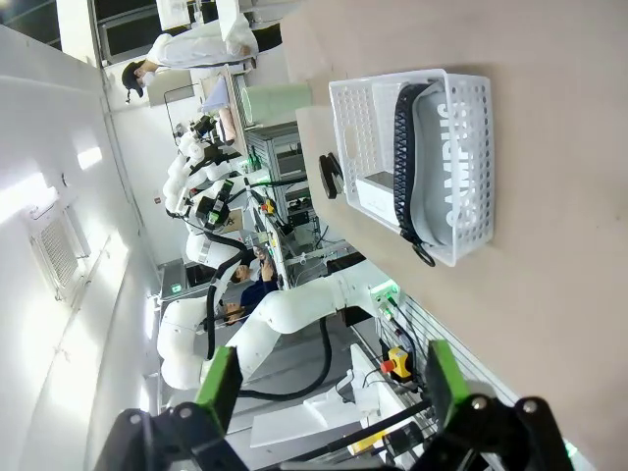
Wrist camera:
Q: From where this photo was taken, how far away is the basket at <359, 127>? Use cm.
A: It's about 57.7 cm away.
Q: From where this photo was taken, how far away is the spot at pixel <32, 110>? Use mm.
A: About 2210 mm from the camera.
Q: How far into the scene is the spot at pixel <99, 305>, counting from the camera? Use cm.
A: Roughly 303.6 cm.
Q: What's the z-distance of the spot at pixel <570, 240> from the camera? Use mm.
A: I'd estimate 286 mm.
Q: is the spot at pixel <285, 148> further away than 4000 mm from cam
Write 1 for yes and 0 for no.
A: 0
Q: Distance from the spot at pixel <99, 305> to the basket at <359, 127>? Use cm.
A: Around 340.9 cm, point to point.
